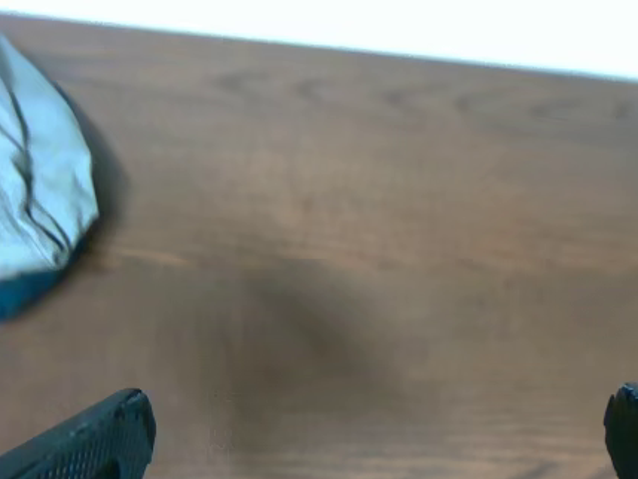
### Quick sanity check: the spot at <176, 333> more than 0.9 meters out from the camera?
no

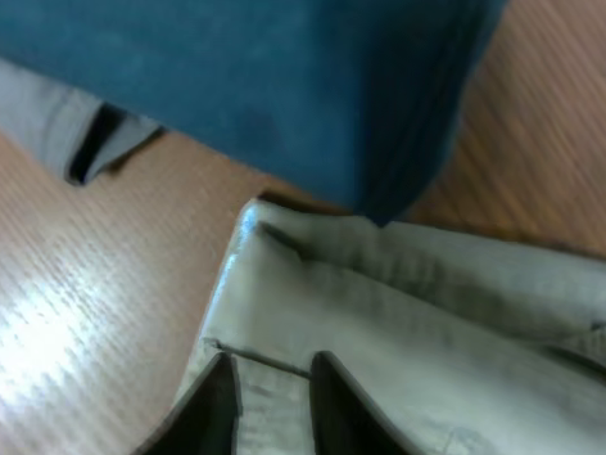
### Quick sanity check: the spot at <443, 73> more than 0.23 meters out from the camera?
no

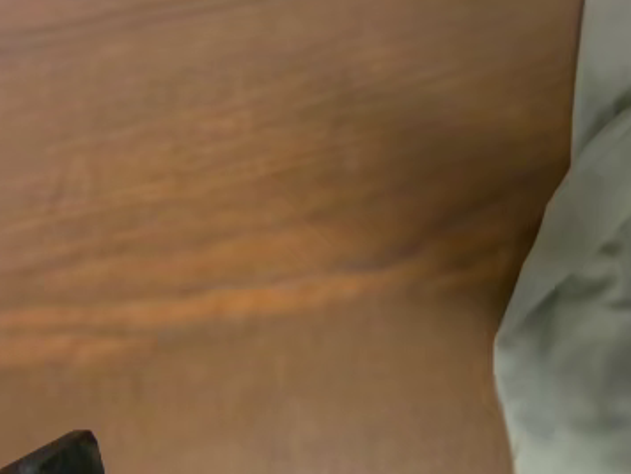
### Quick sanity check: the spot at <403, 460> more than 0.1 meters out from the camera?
yes

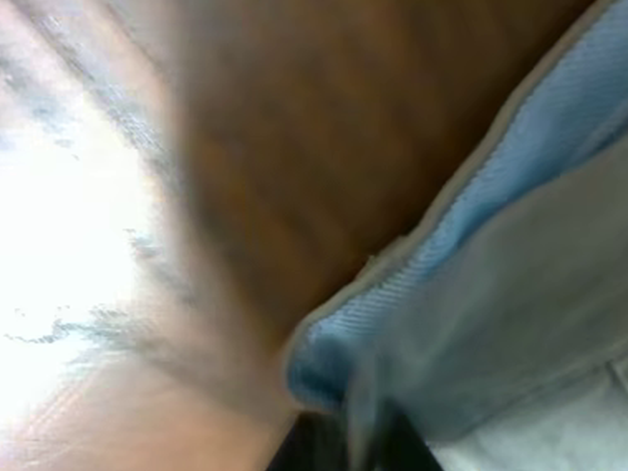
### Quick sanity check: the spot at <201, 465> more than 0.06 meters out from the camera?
yes

